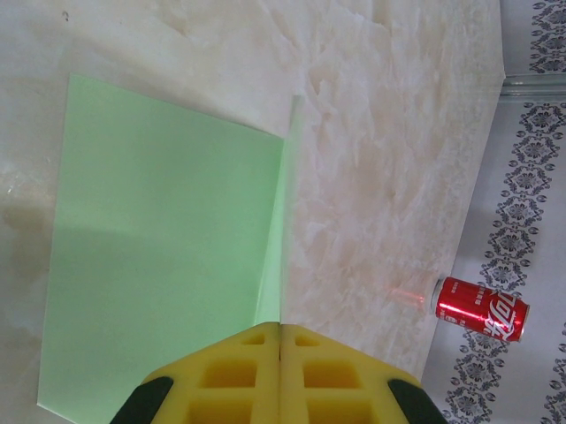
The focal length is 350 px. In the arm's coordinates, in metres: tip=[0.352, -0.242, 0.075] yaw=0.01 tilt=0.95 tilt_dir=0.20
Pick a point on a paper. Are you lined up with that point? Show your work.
Paper: pixel (165, 214)
Where the gripper would land if it went straight down: (151, 279)
Offset right in the picture ≈ 0.008 m
Offset up in the picture ≈ 0.023 m
Picture right, in the arm's axes = (cos(yaw), sin(yaw)) = (cos(0.01), sin(0.01)) = (1.000, 0.010)
Picture up, in the arm's axes = (-sin(yaw), cos(yaw)) = (-0.010, 1.000)
Move = offset right · picture right + offset up · picture up = 0.008 · (1.000, 0.010) + 0.023 · (-0.010, 1.000) = (0.008, 0.023) m
Target = tip + move = (0.352, -0.242) + (0.008, 0.023) = (0.360, -0.219) m
Distance to move = √(0.008² + 0.023²) = 0.024 m
Lined up (within 0.02 m)? 0.024 ≥ 0.02, so no
